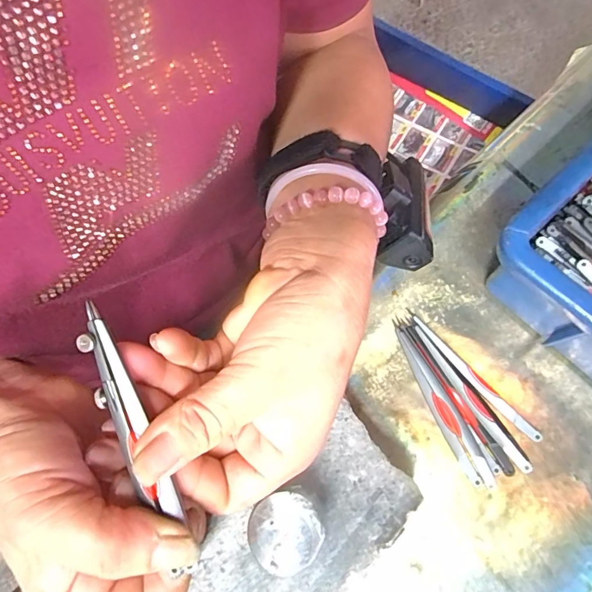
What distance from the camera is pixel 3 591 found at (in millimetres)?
273

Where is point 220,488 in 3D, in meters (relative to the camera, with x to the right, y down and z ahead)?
(-0.031, 0.080, 0.173)

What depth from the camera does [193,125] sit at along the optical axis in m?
0.193

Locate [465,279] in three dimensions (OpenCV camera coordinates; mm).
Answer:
(117, -11, 290)

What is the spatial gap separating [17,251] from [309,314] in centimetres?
12.4

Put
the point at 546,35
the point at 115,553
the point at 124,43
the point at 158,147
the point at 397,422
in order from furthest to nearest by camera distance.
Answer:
the point at 546,35
the point at 397,422
the point at 158,147
the point at 124,43
the point at 115,553

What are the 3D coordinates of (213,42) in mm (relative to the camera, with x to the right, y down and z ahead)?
(-34, -104, 172)

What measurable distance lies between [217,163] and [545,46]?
118.5 cm

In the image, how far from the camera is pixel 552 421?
0.849ft

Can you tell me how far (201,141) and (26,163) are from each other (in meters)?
0.074

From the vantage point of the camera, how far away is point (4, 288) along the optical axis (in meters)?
0.175

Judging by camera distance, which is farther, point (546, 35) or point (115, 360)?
point (546, 35)

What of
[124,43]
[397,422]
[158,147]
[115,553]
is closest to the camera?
[115,553]

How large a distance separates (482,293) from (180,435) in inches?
8.72

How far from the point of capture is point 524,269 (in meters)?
0.216

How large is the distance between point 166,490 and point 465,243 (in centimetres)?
24.5

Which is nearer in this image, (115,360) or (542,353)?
(115,360)

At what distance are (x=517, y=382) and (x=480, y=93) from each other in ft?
1.796

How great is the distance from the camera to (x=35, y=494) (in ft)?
0.478

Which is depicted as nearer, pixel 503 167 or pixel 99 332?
pixel 99 332

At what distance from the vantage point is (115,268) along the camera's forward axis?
220 mm

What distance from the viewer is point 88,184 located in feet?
0.622

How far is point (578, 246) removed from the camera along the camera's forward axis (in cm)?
24.2
